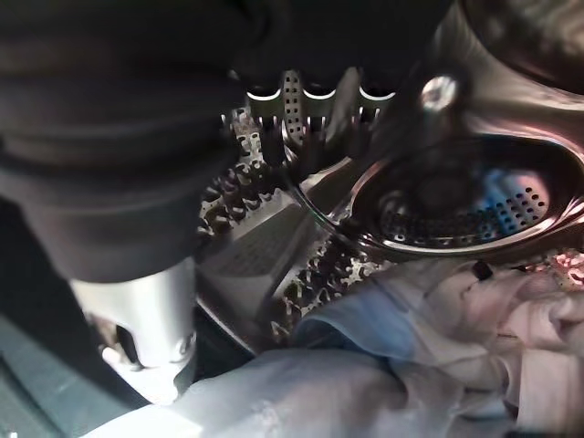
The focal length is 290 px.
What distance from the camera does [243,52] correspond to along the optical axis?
0.204 feet

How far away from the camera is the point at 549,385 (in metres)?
0.125

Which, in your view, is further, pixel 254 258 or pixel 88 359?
pixel 254 258

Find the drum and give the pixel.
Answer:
[474, 196]

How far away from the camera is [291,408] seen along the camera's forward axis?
0.101 m

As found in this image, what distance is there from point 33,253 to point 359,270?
41.2 centimetres

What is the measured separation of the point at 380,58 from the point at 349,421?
0.120 meters

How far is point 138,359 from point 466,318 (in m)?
0.201

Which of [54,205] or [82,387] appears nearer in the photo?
[54,205]

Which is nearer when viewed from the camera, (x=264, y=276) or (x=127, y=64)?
(x=127, y=64)

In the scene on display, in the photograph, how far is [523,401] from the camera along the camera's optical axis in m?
0.126

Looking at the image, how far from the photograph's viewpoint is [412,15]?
0.218 ft

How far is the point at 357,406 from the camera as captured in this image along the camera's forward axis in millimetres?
114

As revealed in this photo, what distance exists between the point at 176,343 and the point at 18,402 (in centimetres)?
5.3

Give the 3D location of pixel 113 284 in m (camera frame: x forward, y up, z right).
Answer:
(0.064, -0.011, -0.036)

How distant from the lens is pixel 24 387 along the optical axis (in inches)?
3.35

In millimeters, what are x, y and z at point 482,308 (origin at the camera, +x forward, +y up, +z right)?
(191, -50, 135)

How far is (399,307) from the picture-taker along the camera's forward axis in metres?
0.192
